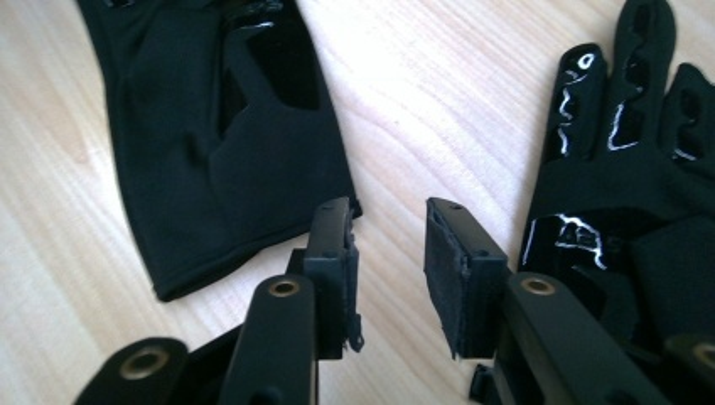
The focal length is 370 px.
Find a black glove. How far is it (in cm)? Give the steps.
Location: (231, 162)
Opposite edges: (115, 152), (327, 99)
Apparent span = sqrt((327 - 115)^2 + (152 - 99)^2) = 219 px
Real span: about 9.3 cm
Distance = focal length * real span / apparent span = 370 * 9.3 / 219 = 15.7 cm
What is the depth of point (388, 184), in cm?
16.0
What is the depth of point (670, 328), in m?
0.127
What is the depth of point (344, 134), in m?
0.167
